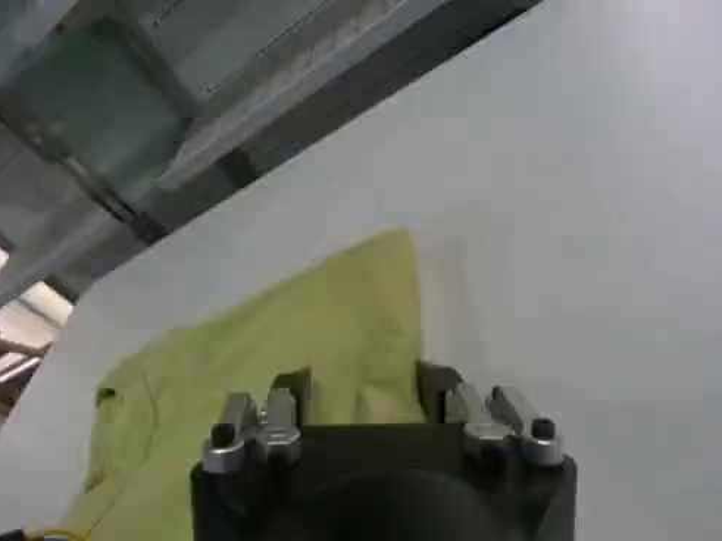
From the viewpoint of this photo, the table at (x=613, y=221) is 21.8cm away.
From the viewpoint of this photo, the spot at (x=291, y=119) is 131.6cm away.
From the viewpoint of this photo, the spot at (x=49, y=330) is 242.4cm away.
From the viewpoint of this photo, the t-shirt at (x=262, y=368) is 28.6cm away.
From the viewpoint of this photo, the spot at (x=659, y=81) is 25.9cm away.
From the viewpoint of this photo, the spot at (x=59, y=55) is 101.7cm away.
